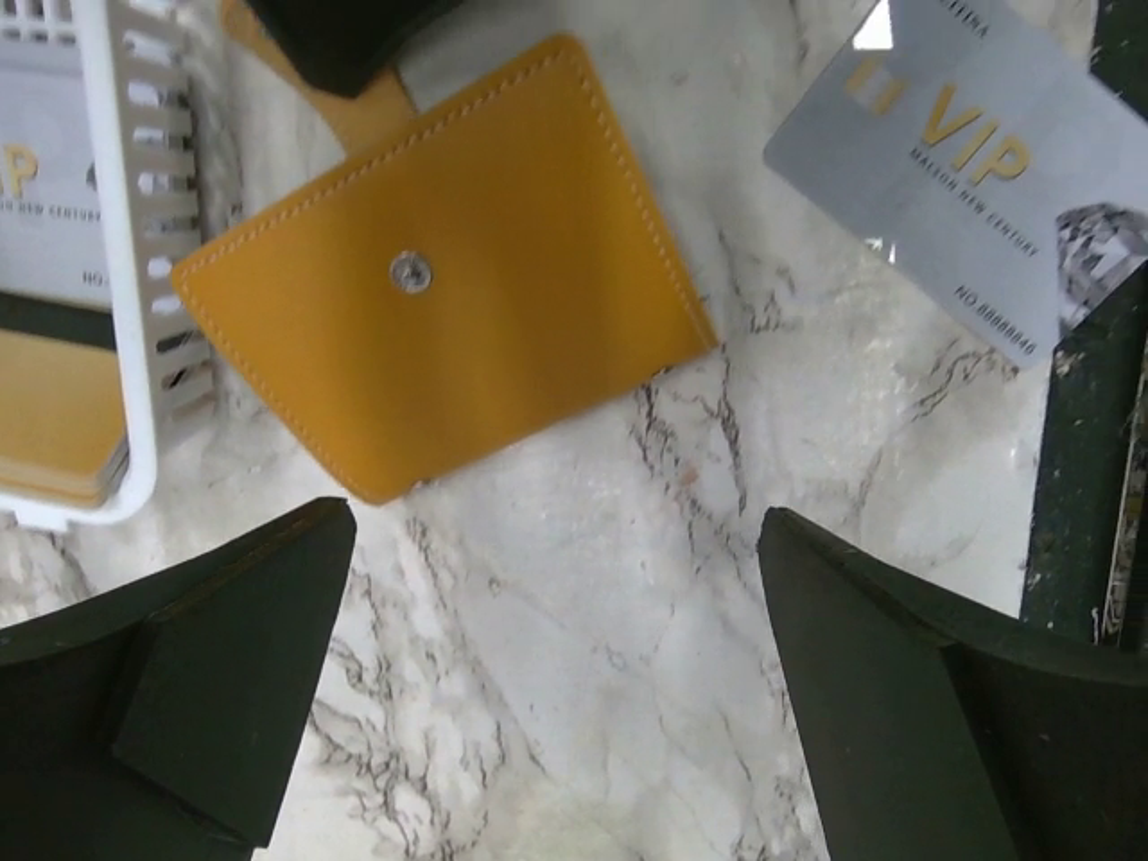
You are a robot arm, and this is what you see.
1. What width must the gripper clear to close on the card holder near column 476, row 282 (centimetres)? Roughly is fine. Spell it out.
eleven centimetres
